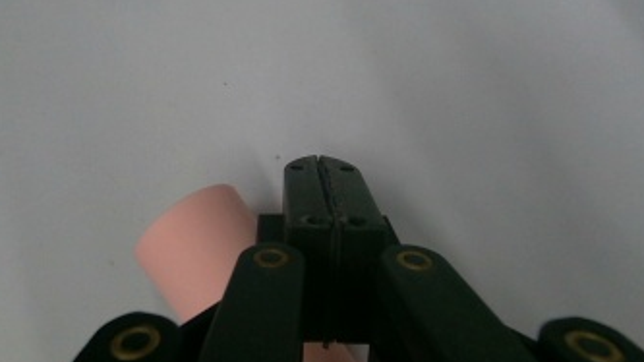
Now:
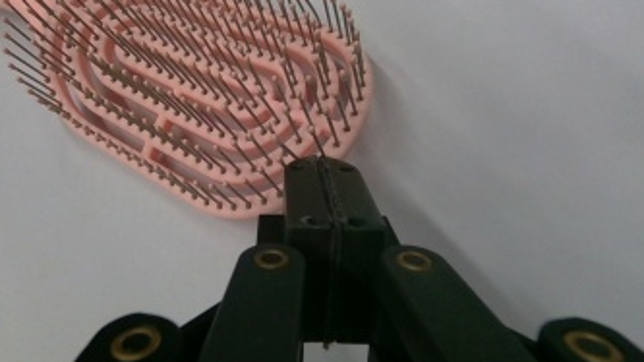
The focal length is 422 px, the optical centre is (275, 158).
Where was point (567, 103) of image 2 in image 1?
out of view
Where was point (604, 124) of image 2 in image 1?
out of view
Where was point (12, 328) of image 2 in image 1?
out of view
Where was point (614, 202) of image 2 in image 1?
out of view
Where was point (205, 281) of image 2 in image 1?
out of view
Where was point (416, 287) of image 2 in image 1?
on the gripper
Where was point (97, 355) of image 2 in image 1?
on the gripper
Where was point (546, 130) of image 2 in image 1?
out of view
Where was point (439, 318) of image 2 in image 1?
on the gripper
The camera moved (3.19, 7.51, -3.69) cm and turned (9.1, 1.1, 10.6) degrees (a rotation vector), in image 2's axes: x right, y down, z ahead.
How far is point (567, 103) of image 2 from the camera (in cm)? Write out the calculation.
Same point in image 1: out of view, so can't triangulate
Depth ≈ 11.9 cm
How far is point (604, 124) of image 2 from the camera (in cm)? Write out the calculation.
Same point in image 1: out of view, so can't triangulate
Depth ≈ 11.5 cm
